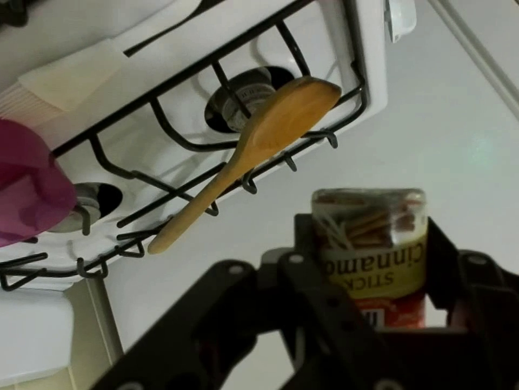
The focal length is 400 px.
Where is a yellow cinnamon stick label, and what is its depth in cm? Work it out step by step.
Location: (378, 272)
Edge pixels: (373, 248), (380, 296)
Span in the image = √((380 - 373)² + (296 - 248)²) = 49 px
Real span ≈ 1.7 cm
Distance from the camera = focal length · real span / span in the image = 400 · 1.7 / 49 = 13.9 cm
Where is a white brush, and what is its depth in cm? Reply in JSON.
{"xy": [48, 91], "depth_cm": 24.3}
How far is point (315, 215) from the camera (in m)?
0.146
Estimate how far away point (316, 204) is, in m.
0.146
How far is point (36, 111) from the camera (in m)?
0.256
